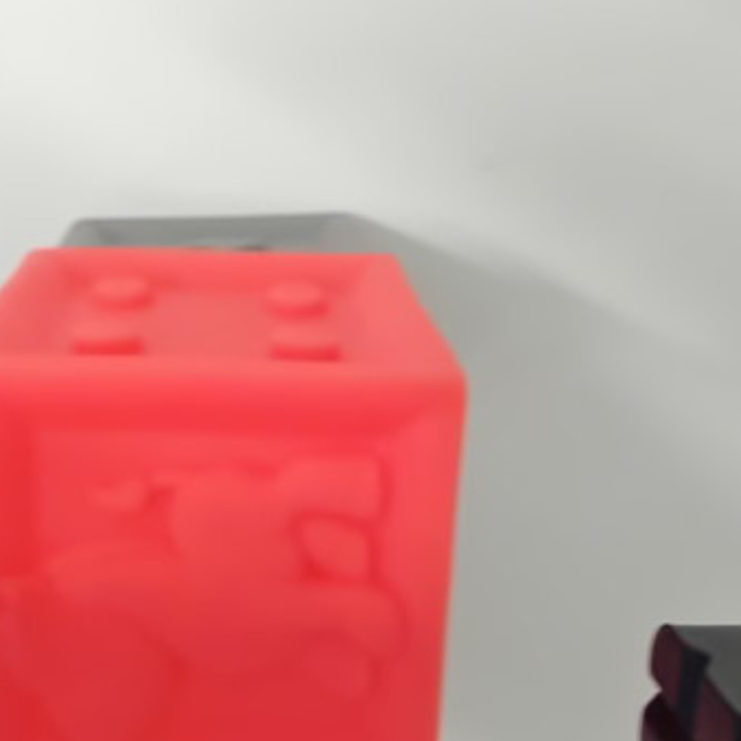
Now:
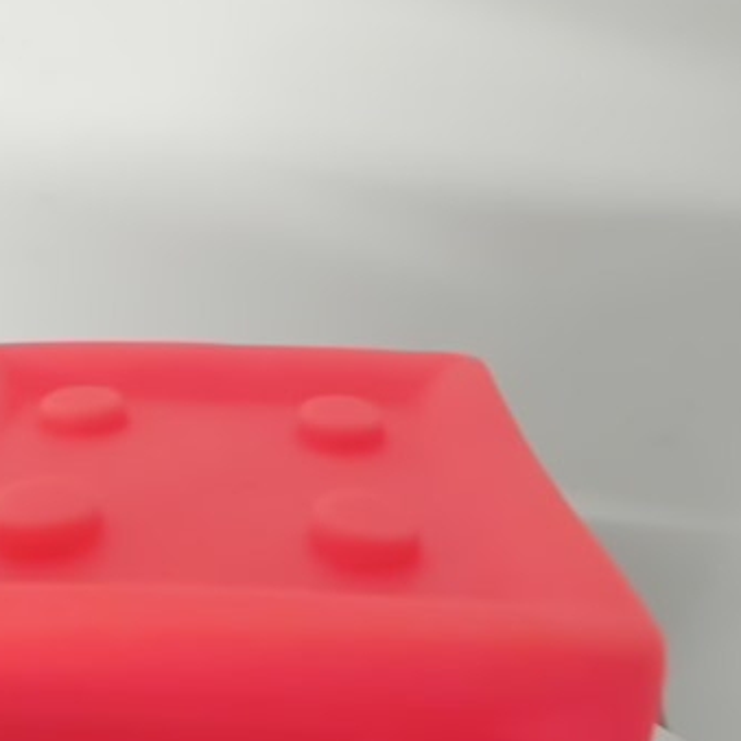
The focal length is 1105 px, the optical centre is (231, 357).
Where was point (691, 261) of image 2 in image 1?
out of view
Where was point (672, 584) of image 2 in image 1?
[447, 324]
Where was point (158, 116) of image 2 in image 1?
out of view
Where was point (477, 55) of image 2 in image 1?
out of view
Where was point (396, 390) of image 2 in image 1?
moved
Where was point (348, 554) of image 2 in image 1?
moved
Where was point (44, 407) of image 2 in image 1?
moved
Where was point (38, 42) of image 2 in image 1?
out of view
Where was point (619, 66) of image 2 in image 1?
out of view
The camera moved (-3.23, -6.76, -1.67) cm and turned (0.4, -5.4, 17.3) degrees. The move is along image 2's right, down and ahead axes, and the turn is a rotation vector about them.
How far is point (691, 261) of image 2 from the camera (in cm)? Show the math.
Same point in image 1: out of view, so can't triangulate
Depth by eye ~ 21.2 cm
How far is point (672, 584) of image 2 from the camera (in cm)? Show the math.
Same point in image 1: (447, 324)
Lens distortion: small
Corrected for the turn = (447, 324) rotated by (-0.4, 5.4, -17.3) degrees = (537, 251)
Parallax in y = 251 - 584 = -333 px
Pixels from centre = 251 - 357 = -106 px
Depth = (focal length * move down - pixels from centre * move ahead) / parallax = (1105 * (-6.76) - (-106) * (-1.67)) / (-333) = (-7469.8 - 177.02) / (-333) = -7646.82 / (-333) = 23.0 cm
